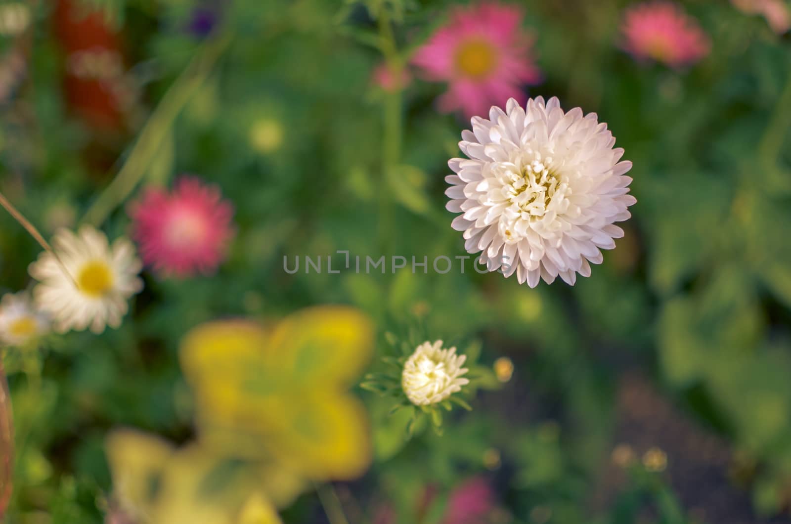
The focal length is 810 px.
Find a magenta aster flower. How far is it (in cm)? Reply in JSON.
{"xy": [183, 228], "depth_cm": 41.7}
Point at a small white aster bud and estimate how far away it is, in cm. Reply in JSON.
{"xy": [433, 373], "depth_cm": 26.7}
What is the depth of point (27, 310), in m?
0.38
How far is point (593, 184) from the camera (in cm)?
24.1
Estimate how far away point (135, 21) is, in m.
0.55
